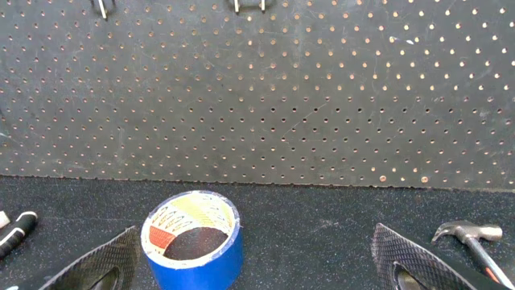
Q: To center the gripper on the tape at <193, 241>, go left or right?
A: Left.
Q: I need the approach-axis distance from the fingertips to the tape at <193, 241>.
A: 12.6 centimeters.
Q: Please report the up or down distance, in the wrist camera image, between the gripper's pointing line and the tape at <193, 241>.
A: 14.8 centimeters down.
